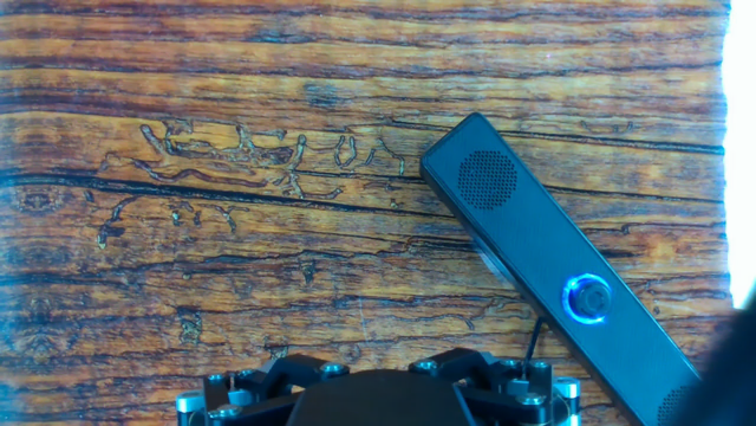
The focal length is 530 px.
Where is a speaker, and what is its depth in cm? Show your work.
Position in the image: (539, 252)
Edges: (529, 302), (594, 247)
Apparent span = √((594 - 529)² + (302 - 247)²) = 85 px
Actual span ≈ 6.2 cm
Distance from the camera = focal length · actual span / apparent span = 530 · 6.2 / 85 = 38.7 cm
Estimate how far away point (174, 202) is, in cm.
44.2
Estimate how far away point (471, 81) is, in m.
0.44
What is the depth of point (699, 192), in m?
0.45
